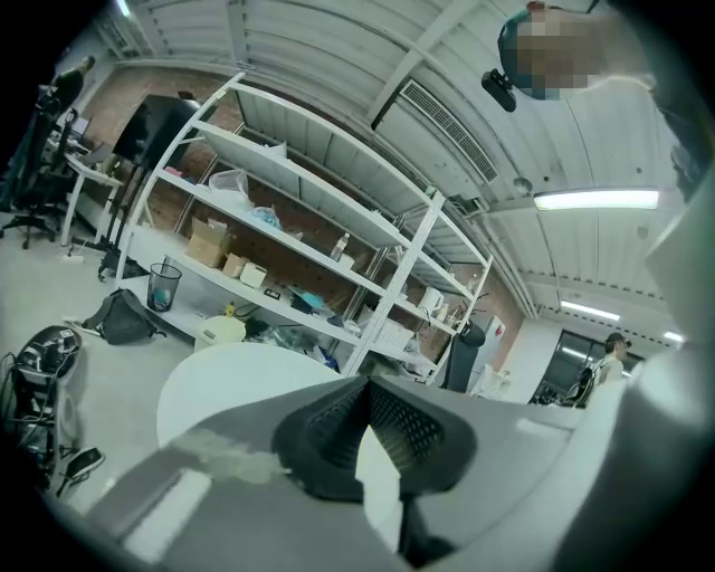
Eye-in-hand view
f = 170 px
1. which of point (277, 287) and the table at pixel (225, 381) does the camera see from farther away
Point (277, 287).
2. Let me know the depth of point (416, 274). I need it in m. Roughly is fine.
1.93 m.
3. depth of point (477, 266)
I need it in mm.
2345 mm.
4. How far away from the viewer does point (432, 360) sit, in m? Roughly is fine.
2.31 m.
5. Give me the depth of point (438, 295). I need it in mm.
1498 mm.
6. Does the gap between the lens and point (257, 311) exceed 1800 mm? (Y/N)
N.
